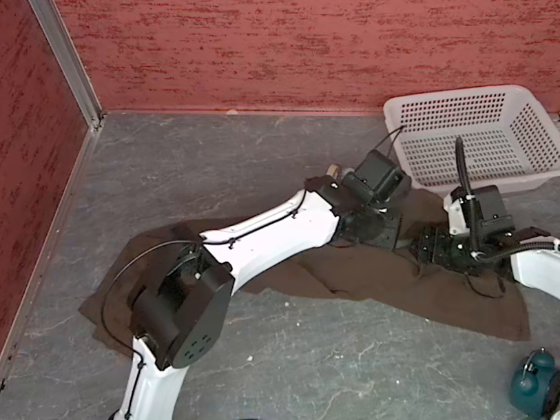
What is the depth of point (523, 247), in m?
0.656
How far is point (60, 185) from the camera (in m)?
1.146
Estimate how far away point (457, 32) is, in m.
1.077
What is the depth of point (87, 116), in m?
1.240
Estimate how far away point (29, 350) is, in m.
0.869
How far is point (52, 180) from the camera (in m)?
1.090
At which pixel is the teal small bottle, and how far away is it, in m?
(529, 387), 0.759 m
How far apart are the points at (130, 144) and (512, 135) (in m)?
0.905
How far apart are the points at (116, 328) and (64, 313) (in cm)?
12.9
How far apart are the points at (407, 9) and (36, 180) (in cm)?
84.6
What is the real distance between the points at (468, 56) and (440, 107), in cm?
12.8
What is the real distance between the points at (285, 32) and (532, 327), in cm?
75.9
